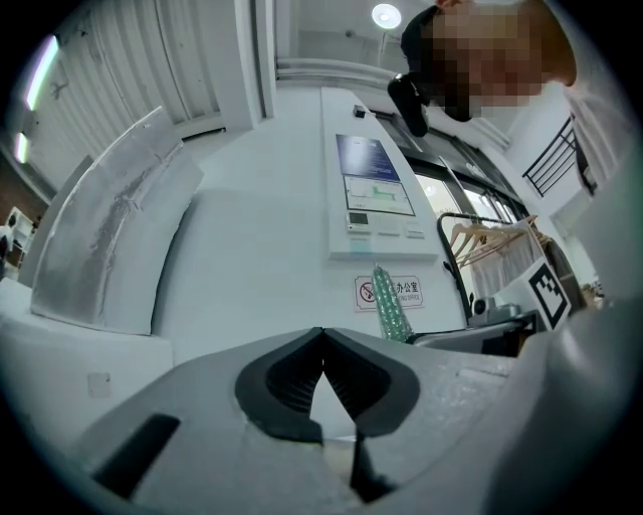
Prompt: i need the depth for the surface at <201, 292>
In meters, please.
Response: 0.412

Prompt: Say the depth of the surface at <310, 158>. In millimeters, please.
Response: 737

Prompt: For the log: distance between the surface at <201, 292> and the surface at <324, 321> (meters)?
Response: 0.405

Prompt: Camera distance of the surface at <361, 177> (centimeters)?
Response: 64.1

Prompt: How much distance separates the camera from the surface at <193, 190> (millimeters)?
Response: 495

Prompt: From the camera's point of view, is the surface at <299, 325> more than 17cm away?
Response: Yes

